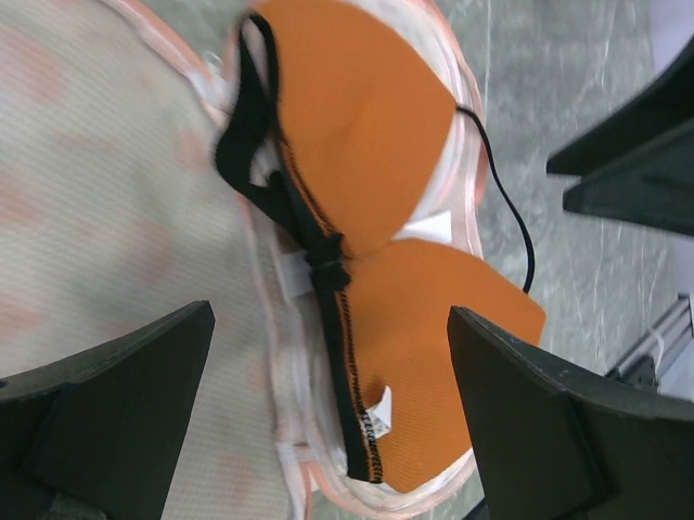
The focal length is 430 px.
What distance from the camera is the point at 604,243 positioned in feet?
1.56

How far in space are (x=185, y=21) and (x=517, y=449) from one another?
0.22m

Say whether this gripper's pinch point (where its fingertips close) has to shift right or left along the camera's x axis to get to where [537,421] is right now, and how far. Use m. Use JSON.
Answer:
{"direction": "right", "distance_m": 0.043}

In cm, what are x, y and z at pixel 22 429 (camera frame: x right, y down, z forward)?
(-4.9, 2.5, 6.4)

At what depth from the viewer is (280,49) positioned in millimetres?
187

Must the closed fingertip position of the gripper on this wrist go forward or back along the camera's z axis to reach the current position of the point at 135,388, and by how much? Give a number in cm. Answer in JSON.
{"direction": "back", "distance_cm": 5.3}

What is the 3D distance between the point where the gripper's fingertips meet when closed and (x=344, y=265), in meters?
0.05

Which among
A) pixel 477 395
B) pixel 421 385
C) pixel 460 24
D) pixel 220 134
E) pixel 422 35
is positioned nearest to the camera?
pixel 477 395

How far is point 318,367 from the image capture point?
22.1 centimetres

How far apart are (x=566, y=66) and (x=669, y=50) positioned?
0.30m

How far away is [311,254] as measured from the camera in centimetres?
19.2

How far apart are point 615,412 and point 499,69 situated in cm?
36.0

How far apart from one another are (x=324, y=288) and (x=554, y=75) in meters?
0.36

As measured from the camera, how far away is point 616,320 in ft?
1.62

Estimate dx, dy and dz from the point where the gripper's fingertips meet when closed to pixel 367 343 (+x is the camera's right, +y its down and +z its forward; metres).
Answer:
(0.016, 0.022, 0.059)

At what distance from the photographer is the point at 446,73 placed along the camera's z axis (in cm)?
26.9

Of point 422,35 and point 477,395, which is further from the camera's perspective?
point 422,35

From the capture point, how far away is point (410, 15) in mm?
250

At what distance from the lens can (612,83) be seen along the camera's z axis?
491 millimetres

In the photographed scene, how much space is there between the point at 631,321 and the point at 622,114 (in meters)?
0.38

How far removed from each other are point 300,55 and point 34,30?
106 millimetres

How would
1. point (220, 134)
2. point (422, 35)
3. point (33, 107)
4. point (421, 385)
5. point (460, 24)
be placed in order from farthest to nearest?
point (460, 24)
point (422, 35)
point (421, 385)
point (220, 134)
point (33, 107)

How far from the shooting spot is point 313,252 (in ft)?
0.63

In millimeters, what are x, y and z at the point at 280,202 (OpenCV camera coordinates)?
(-29, -27, 192)

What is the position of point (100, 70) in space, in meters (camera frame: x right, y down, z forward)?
(-0.104, -0.082, 0.179)

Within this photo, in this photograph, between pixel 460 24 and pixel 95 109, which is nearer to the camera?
pixel 95 109

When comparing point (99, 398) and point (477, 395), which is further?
point (477, 395)
